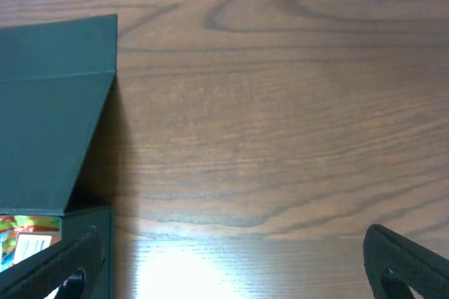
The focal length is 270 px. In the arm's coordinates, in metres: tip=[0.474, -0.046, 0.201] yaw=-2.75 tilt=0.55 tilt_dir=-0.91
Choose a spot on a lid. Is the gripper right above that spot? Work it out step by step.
Lid: pixel (32, 115)
Where the gripper would land: (260, 198)
Offset right in the image: about -0.273 m
Offset up in the image: about 0.098 m
Image right, in the arm's axes = (cos(yaw), sin(yaw)) = (cos(-2.75), sin(-2.75)) = (-0.924, -0.382)
Image up, in the arm's axes = (-sin(yaw), cos(yaw)) = (0.382, -0.924)
Move = offset right * image right + offset up * image up = -0.273 * (-0.924, -0.382) + 0.098 * (0.382, -0.924) = (0.290, 0.014) m
Target = tip + move = (0.474, -0.046) + (0.290, 0.014) = (0.764, -0.032) m
Length of the move = sqrt(0.290^2 + 0.014^2) = 0.290 m
Lined up (within 0.02 m)? 0.290 >= 0.02, so no
